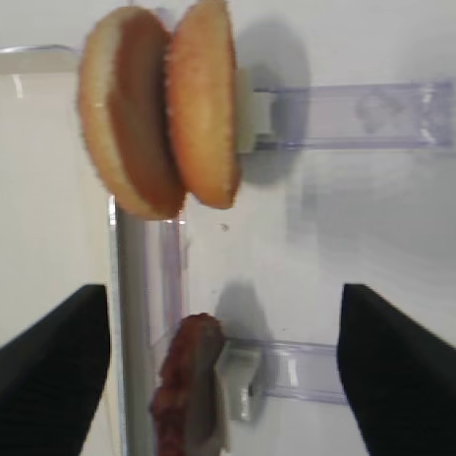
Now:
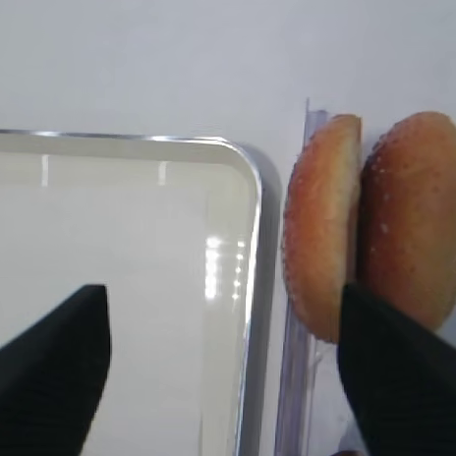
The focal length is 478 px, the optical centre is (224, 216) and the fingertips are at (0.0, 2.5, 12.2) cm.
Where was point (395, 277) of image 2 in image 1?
[184, 154]
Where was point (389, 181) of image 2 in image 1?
[170, 67]
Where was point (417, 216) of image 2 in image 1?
[185, 96]
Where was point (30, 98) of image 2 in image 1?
out of view
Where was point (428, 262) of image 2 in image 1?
[200, 137]
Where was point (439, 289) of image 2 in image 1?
[215, 160]
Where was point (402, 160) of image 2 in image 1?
[176, 45]
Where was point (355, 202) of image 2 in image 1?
[117, 88]
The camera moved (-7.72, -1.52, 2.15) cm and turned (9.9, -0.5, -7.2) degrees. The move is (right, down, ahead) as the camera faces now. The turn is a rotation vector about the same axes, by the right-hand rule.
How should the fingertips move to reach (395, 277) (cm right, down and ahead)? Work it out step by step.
In image 1: (184, 154)
Lens distortion: small
With the camera's turn undone = (184, 154) rotated by (-9.9, 0.5, 7.2) degrees = (191, 233)
Disparity in x = 191 - 395 = -204 px
Pixels from centre = 191 - 224 = -33 px
Depth = (focal length * move right - pixels from centre * move ahead) / disparity = (478 * (-7.72) - (-33) * 2.15) / (-204) = (-3690.16 - (-70.95)) / (-204) = -3619.21 / (-204) = 17.7 cm
Right of the camera = (x - centre x) * depth / focal length = (395 - 224) * 17.7 / 478 = 6.3 cm
Down from the camera = (y - centre y) * depth / focal length = (277 - 216) * 17.7 / 478 = 2.3 cm
From the fingertips = (right, down, depth) - fingertips = (6.3, 2.3, 17.7) - (0.0, 2.5, 12.2) = (6.3, -0.2, 5.5) cm
Is that point where the fingertips would close? no
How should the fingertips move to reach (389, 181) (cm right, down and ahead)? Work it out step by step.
In image 1: (170, 67)
Lens distortion: small
With the camera's turn undone = (170, 67) rotated by (-9.9, 0.5, 7.2) degrees = (189, 149)
Disparity in x = 189 - 389 = -200 px
Pixels from centre = 189 - 224 = -35 px
Depth = (focal length * move right - pixels from centre * move ahead) / disparity = (478 * (-7.72) - (-35) * 2.15) / (-200) = (-3690.16 - (-75.25)) / (-200) = -3614.91 / (-200) = 18.1 cm
Right of the camera = (x - centre x) * depth / focal length = (389 - 224) * 18.1 / 478 = 6.2 cm
Down from the camera = (y - centre y) * depth / focal length = (181 - 216) * 18.1 / 478 = -1.3 cm
From the fingertips = (right, down, depth) - fingertips = (6.2, -1.3, 18.1) - (0.0, 2.5, 12.2) = (6.2, -3.8, 5.9) cm
Is that point where the fingertips would close? no
